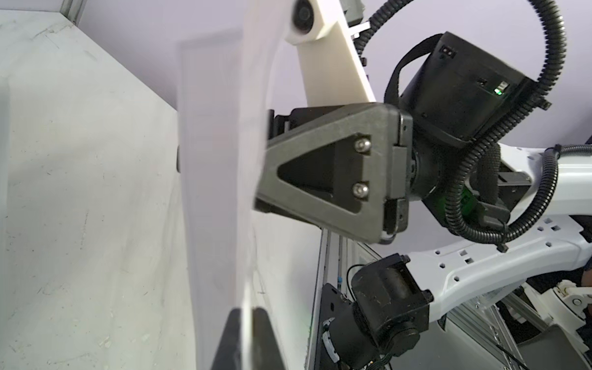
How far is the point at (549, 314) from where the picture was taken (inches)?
~47.4in
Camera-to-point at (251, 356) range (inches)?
~3.1in
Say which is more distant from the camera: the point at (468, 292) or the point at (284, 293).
the point at (284, 293)
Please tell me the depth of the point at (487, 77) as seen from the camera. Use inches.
~8.2in
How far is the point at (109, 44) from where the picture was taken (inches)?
~27.3in
